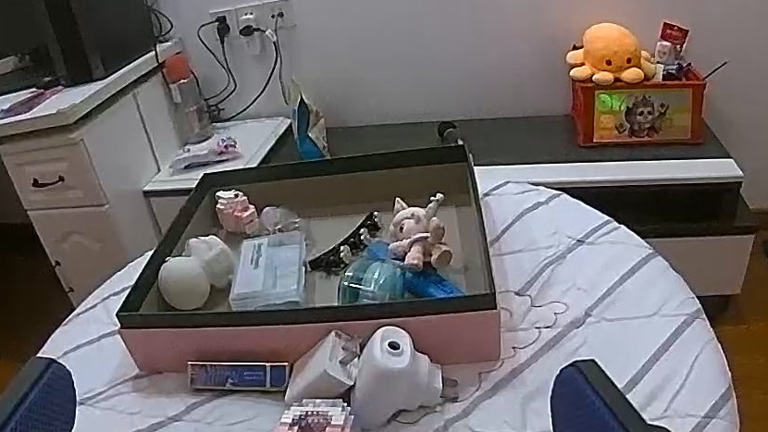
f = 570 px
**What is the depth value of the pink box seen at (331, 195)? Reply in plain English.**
It's about 58.7 cm away.

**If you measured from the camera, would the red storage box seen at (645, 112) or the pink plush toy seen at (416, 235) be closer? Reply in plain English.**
The pink plush toy is closer.

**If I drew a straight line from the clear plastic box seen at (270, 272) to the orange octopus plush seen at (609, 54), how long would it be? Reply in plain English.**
Best guess: 104.0 cm.

